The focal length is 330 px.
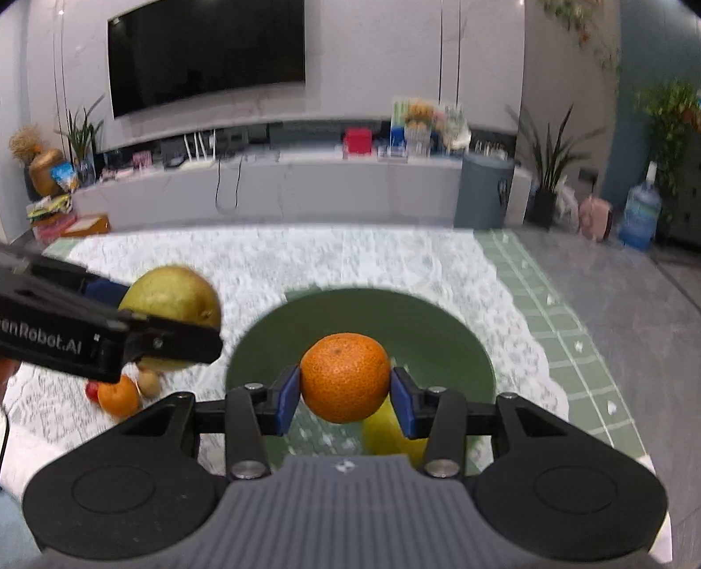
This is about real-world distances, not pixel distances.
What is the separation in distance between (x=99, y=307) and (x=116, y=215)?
2155mm

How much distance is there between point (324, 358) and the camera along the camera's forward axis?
0.138 metres

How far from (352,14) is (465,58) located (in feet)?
2.138

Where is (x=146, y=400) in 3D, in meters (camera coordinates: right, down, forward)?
(-0.216, 0.121, 0.286)

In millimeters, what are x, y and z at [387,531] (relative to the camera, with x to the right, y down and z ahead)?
(6, 37, 39)

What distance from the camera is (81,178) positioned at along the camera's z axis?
1626mm

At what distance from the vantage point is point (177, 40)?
1.264 m

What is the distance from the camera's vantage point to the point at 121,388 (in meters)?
0.257

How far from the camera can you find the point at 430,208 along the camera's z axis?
1.652 meters

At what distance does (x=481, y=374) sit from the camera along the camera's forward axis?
236mm

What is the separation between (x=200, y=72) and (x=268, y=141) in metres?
0.596

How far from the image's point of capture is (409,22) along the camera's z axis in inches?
52.46

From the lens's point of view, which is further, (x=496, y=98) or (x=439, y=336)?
(x=496, y=98)

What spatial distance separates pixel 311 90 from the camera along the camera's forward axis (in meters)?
1.566

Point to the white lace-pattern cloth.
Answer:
(307, 263)

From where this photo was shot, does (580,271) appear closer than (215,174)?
Yes

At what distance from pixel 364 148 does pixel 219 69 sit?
0.917 metres

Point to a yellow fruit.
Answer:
(382,427)

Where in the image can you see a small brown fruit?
[149,382]

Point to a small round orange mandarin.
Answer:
[346,378]

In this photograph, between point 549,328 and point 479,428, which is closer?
point 479,428
